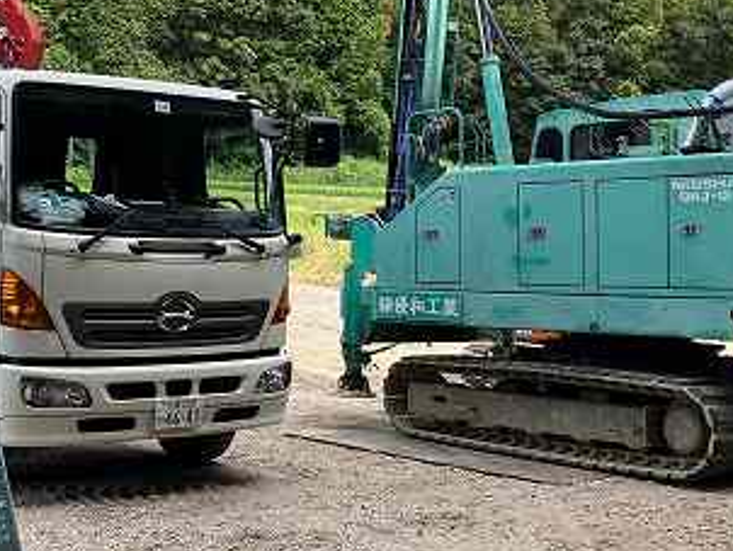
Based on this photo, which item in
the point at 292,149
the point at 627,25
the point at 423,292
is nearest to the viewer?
the point at 292,149

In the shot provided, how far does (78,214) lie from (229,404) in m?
1.51

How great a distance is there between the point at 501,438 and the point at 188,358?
3222 millimetres

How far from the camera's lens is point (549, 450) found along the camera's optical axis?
9857mm

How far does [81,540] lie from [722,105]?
19.2 feet

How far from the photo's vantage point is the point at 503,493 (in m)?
8.57

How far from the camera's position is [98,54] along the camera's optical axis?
63.5 m

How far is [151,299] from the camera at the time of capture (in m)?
7.64

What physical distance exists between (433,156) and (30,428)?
5454 millimetres

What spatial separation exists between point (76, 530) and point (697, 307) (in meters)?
4.16

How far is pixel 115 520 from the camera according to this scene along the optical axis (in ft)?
24.2

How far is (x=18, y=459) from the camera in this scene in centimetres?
900

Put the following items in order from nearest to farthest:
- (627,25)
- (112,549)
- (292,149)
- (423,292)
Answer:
1. (112,549)
2. (292,149)
3. (423,292)
4. (627,25)

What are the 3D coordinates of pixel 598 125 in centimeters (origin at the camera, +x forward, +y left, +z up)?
(1155, -196, 129)

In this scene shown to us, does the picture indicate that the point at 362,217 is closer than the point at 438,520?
No

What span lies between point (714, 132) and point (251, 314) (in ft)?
15.2

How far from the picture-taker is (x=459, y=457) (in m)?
9.88

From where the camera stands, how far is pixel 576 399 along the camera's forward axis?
972cm

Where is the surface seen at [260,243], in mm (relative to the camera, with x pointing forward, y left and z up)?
(8142, 645, 192)

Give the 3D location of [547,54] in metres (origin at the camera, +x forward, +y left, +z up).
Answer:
(65.83, -8.82, 10.83)

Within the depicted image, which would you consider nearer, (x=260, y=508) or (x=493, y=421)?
(x=260, y=508)

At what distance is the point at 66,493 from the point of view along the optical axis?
806 cm
